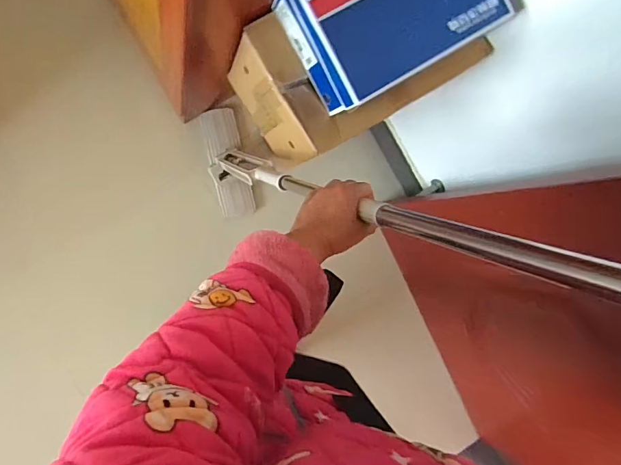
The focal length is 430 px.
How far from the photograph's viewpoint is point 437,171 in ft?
4.127

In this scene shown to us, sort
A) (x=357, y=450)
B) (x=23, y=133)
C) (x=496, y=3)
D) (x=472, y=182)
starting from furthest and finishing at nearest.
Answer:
(x=23, y=133) → (x=472, y=182) → (x=496, y=3) → (x=357, y=450)

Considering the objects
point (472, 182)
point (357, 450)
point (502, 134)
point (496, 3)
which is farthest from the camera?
point (472, 182)

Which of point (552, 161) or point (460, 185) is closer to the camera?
point (552, 161)

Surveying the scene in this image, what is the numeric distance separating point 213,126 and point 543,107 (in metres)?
0.813

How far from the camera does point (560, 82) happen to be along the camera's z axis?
35.60 inches

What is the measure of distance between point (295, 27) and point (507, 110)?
556 millimetres

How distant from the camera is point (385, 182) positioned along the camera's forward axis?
1.410 metres

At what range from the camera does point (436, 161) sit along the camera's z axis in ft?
4.072

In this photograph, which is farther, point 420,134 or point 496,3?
point 420,134

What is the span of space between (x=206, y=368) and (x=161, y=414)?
0.197 ft

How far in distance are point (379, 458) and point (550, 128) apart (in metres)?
0.900

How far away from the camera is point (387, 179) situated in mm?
1389

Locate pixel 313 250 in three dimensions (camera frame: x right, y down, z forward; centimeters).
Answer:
(0.0, 1.9, 45.4)

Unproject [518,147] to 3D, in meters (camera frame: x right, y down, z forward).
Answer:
(0.456, -0.194, 1.045)

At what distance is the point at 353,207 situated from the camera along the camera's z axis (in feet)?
1.577

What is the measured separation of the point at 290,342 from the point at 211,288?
0.266ft

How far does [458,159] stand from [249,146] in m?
0.571

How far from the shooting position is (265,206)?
1261 millimetres

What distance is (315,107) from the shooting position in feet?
2.594

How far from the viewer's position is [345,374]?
2.735ft

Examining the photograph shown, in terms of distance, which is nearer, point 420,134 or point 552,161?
point 552,161

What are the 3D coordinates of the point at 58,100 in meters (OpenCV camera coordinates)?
(-1.272, -0.670, 1.965)
